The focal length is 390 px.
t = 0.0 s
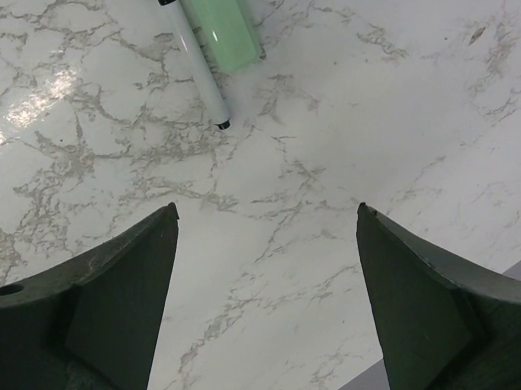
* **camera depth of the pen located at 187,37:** 7in
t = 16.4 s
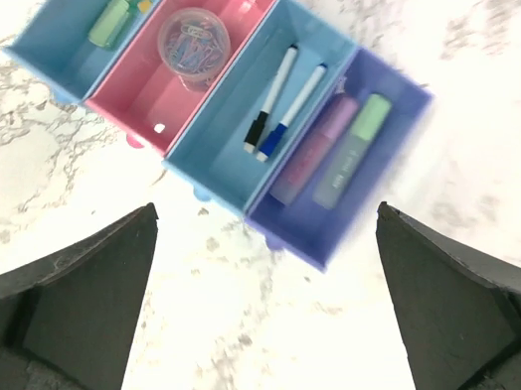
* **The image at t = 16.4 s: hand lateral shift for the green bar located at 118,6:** 5in to the left
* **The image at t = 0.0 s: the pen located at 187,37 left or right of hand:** Left
